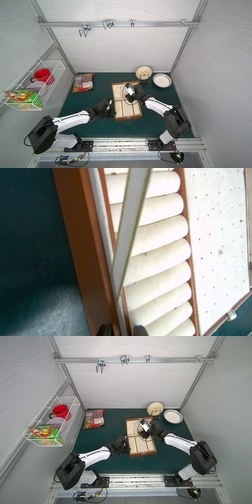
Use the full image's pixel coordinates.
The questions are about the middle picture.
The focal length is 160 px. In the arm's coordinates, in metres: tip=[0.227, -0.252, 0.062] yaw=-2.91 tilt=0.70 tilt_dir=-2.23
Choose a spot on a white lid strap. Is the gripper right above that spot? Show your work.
White lid strap: pixel (134, 193)
Spot straight below the gripper: (123, 334)
Gap right in the picture ~ -0.014 m, ignoring height (the point only appears right of the landing spot because of the viewpoint)
Gap up in the picture ~ 0.071 m
Picture right, in the arm's axes = (cos(yaw), sin(yaw)) = (cos(-2.91), sin(-2.91)) = (-0.973, -0.230)
Picture up, in the arm's axes = (-sin(yaw), cos(yaw)) = (0.230, -0.973)
Move = gap right * picture right + gap up * picture up = -0.014 * (-0.973, -0.230) + 0.071 * (0.230, -0.973) = (0.030, -0.066) m
Goal = tip + move = (0.227, -0.252) + (0.030, -0.066) = (0.257, -0.318) m
Distance to move = sqrt(0.030**2 + (-0.066)**2) = 0.072 m
Lined up (within 0.02 m)? 0.072 >= 0.02, so no
